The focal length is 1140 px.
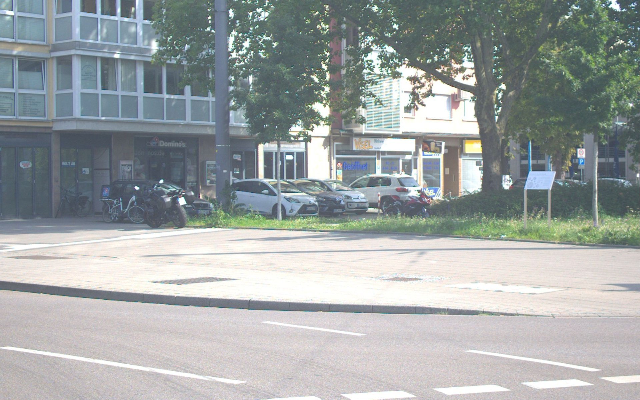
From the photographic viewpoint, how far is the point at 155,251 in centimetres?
1927

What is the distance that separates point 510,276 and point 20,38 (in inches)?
1119

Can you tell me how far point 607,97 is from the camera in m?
24.9

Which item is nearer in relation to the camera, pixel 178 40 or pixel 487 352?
pixel 487 352

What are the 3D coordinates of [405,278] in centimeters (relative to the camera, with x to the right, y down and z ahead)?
(111, 104, 1451)

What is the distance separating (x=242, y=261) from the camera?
17.0m

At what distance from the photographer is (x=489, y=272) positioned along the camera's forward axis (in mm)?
15754

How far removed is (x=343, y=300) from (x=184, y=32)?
2403cm

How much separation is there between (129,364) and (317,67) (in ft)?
75.9

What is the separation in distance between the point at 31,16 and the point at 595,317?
1297 inches

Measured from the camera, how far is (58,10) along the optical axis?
41108mm

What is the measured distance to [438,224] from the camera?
2414 centimetres

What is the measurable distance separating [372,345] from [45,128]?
33.8 meters

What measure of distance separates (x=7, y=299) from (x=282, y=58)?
60.4ft

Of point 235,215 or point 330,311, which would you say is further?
point 235,215

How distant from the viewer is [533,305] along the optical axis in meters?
12.3

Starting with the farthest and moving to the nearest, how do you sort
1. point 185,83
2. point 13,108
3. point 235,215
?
point 185,83, point 13,108, point 235,215

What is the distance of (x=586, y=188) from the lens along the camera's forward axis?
35927mm

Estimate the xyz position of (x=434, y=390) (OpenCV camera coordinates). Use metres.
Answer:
(0.73, 1.20, 7.10)

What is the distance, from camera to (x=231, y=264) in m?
16.2

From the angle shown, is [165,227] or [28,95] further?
[28,95]

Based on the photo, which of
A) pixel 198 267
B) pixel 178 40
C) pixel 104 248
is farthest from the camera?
pixel 178 40

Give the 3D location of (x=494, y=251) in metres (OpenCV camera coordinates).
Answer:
(2.91, 0.91, 18.78)
